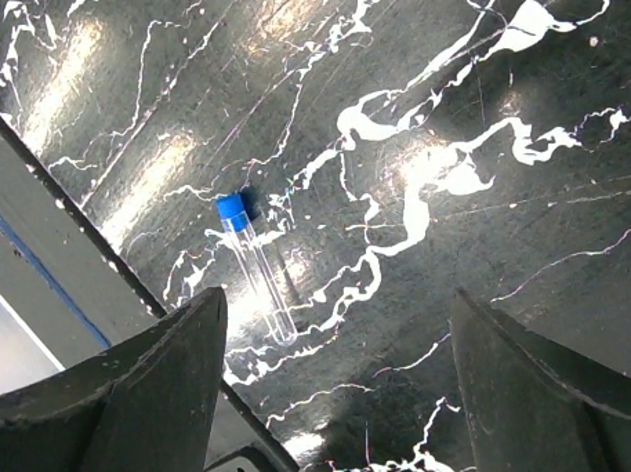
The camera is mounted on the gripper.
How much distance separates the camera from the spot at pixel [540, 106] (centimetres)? 19.3
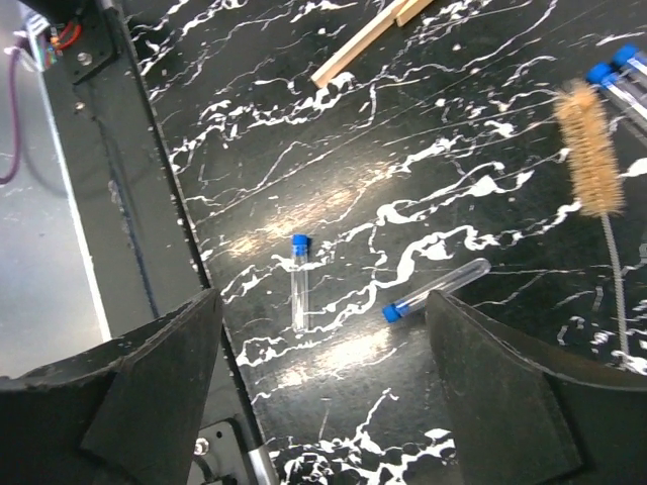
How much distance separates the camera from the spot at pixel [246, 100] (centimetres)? 38.8
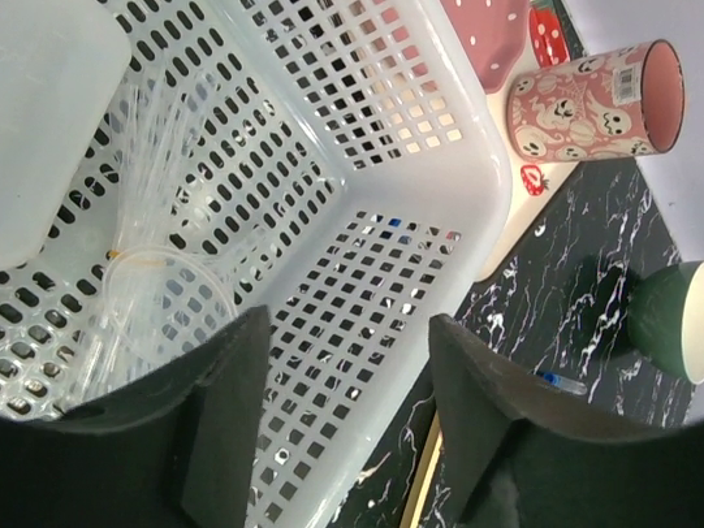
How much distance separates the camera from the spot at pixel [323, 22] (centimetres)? 26.2
